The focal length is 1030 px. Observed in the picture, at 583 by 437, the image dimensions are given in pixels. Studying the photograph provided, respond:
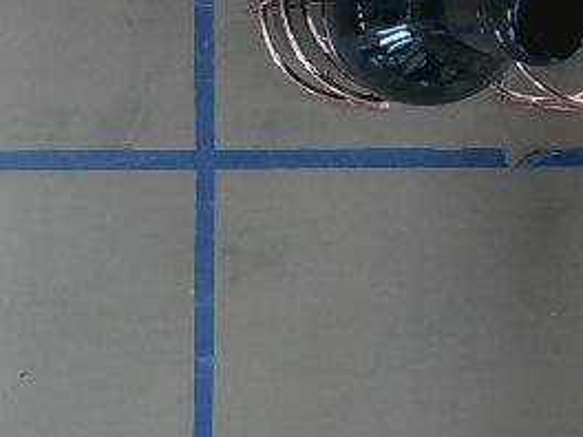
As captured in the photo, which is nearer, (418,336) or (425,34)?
(425,34)

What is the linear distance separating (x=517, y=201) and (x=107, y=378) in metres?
0.228

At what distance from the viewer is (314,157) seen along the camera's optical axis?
0.521 metres

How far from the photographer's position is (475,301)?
0.546 metres

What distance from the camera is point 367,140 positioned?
52.5 centimetres

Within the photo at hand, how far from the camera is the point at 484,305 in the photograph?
0.547 m

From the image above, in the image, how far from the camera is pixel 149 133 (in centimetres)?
50.5

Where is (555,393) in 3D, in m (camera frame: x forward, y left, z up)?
(0.560, -0.136, -0.091)

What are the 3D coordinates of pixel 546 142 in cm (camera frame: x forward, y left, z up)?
(54.1, -12.8, 3.9)

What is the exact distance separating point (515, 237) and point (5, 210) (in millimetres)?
260

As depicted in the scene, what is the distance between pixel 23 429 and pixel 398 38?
0.964ft

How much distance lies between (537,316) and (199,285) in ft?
0.578

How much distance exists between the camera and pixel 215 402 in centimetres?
52.9

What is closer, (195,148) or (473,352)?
(195,148)

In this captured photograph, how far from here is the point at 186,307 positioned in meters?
0.520

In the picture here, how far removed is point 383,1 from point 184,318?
0.231 metres

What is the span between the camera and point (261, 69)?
20.12 inches

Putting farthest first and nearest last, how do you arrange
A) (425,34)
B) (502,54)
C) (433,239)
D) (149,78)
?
(433,239) > (149,78) > (425,34) > (502,54)

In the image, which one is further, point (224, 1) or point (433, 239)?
point (433, 239)

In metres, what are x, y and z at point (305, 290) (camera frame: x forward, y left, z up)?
(0.530, -0.007, -0.036)

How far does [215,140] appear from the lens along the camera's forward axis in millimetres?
512

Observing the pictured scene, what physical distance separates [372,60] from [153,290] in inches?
8.25

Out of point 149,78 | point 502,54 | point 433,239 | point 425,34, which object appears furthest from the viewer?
point 433,239
